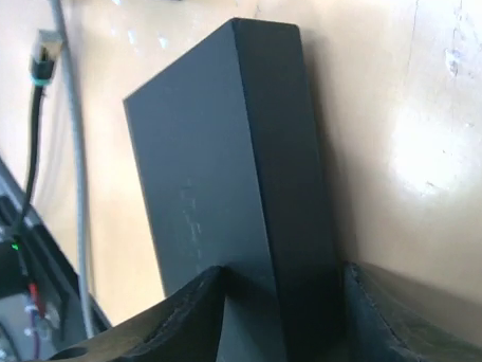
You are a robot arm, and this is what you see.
Q1. Camera-to-plug range (millimetres)?
A1. Close to 265 mm.

Q2. check: width of the plug < 30 mm?
A2. Yep.

